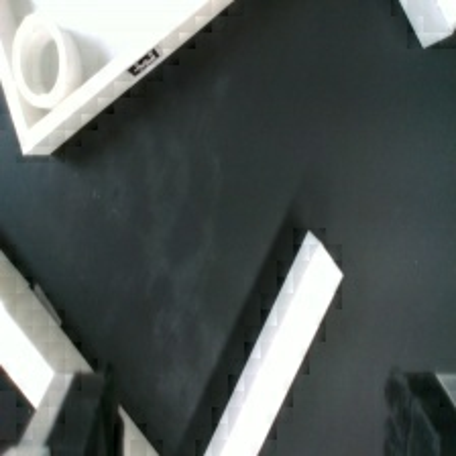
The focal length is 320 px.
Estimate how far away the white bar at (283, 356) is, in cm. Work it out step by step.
Physical size ≈ 3.2 cm
Endpoints: (257, 344), (300, 364)
Apparent size = √((300 − 257)² + (364 − 344)²) = 47 px
Depth = focal length × physical size / apparent size = 320 × 3.2 / 47 = 21.8 cm
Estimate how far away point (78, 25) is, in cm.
22.9
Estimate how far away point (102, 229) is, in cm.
24.1
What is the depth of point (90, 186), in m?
0.238
